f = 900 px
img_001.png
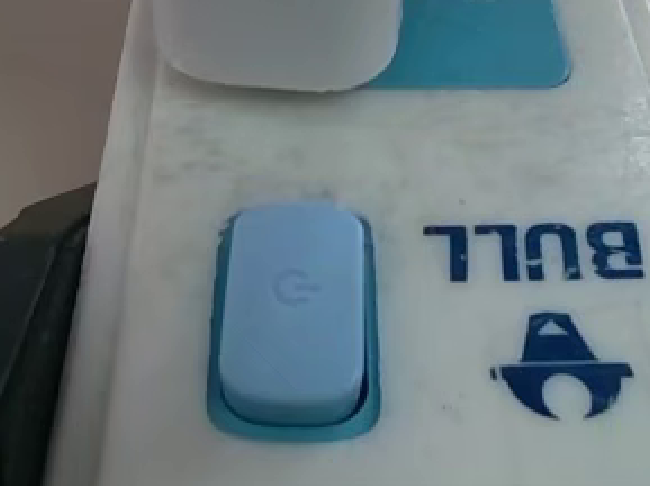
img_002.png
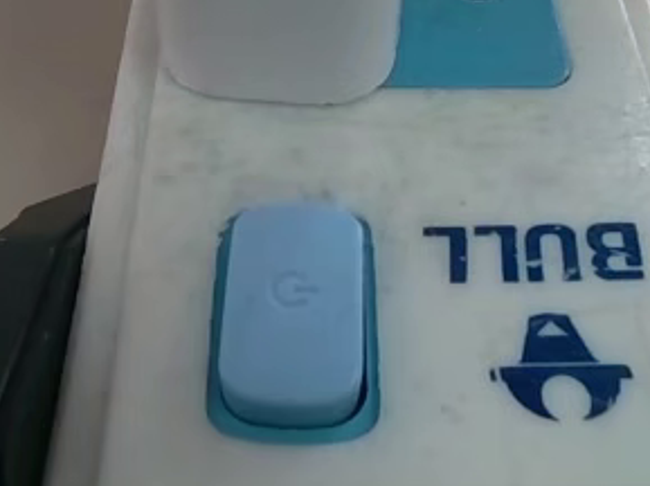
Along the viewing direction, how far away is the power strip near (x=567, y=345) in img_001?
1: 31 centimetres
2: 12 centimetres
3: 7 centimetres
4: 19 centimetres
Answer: 3: 7 centimetres
